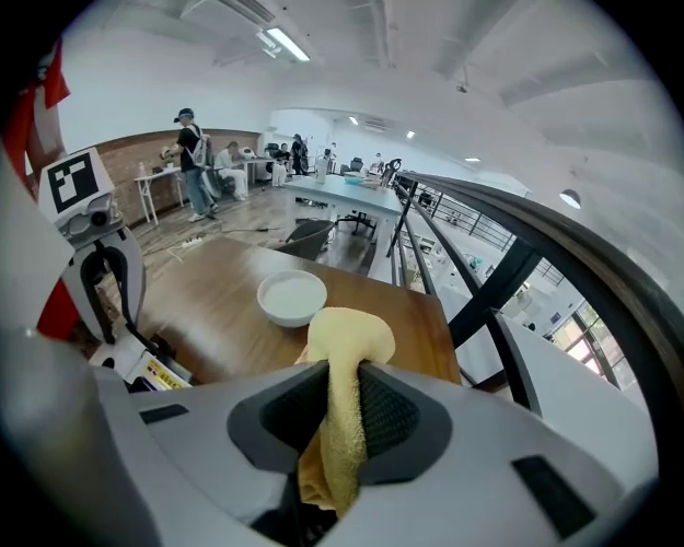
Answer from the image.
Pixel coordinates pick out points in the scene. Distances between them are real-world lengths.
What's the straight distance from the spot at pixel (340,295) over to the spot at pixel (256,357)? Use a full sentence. The distance of the spot at pixel (340,295) from the spot at pixel (256,357) is about 180 millimetres.
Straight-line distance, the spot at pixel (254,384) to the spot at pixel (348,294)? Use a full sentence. The distance separating the spot at pixel (254,384) and the spot at pixel (348,294) is roughly 262 millimetres.
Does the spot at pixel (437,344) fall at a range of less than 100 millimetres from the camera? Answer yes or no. no
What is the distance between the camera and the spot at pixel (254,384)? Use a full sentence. The picture puts the spot at pixel (254,384) at a depth of 63 millimetres.
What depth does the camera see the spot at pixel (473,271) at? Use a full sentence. As far as I can tell, the spot at pixel (473,271) is 402 millimetres from the camera.
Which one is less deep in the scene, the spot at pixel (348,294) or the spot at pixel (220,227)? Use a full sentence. The nearer to the camera, of the spot at pixel (348,294) and the spot at pixel (220,227), is the spot at pixel (348,294).
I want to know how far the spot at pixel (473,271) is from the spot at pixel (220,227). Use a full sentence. The spot at pixel (473,271) and the spot at pixel (220,227) are 2795 millimetres apart.
